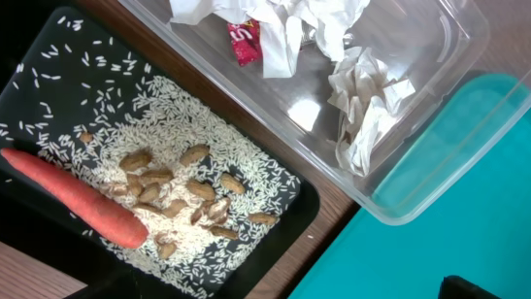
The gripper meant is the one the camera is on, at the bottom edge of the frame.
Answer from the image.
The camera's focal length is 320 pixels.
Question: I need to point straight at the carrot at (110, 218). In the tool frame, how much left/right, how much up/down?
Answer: left 0.153 metres; down 0.080 metres

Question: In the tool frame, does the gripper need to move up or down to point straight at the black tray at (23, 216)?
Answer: down

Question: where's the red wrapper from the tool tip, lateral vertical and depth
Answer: left 0.032 metres; up 0.065 metres; forward 0.176 metres

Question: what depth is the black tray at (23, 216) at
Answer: 0.272 metres

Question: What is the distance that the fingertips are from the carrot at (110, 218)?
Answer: 0.231 metres

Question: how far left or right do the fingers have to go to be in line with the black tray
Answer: left 0.231 metres

